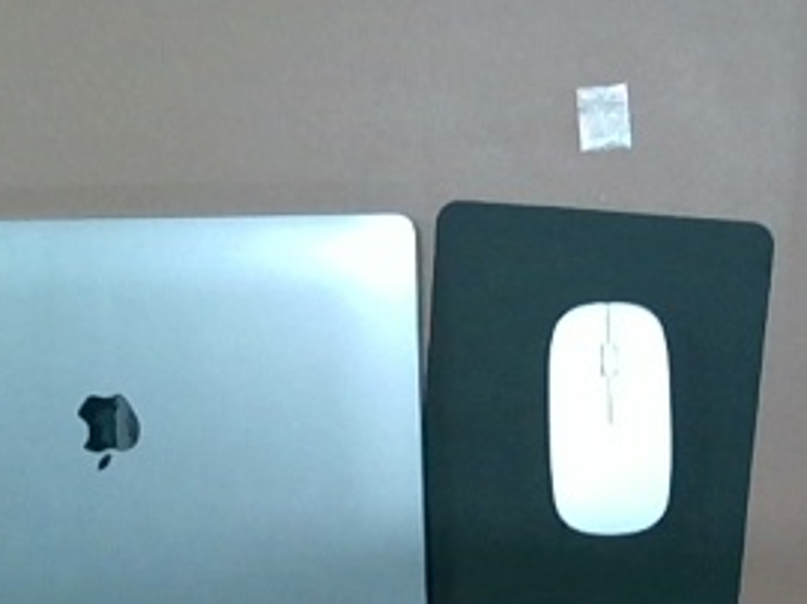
1. If the silver laptop near [97, 429] were pushed a little toward the left edge of the frame, would it get farther from the centre?
Yes
2. Suppose someone at the camera is told the white mouse near [608, 369] is rightward of the silver laptop near [97, 429]. Were they told the truth?
Yes
3. To slip past the white mouse near [608, 369] without contact, should the gripper travel along the right or left part of the frame?
Left
